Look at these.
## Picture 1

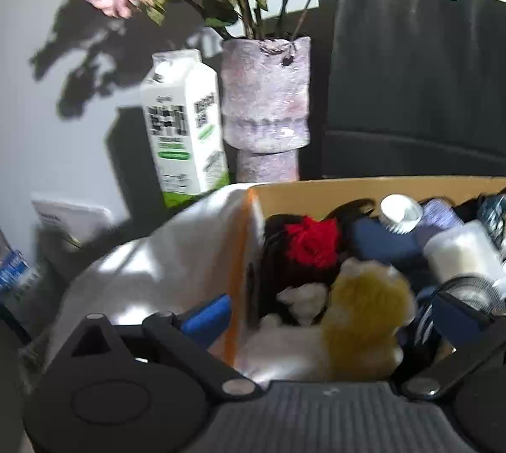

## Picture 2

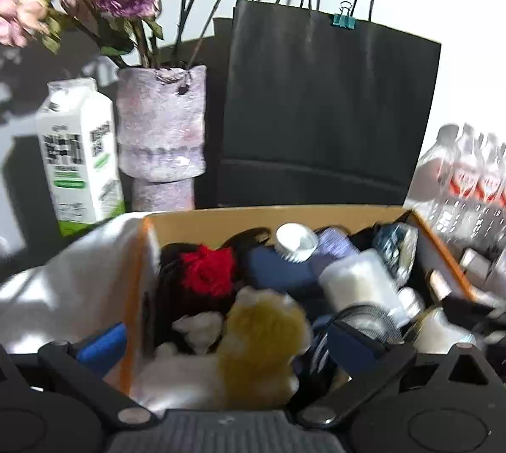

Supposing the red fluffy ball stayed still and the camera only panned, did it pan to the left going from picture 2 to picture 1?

yes

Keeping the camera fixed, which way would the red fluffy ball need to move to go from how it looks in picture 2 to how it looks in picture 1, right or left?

right

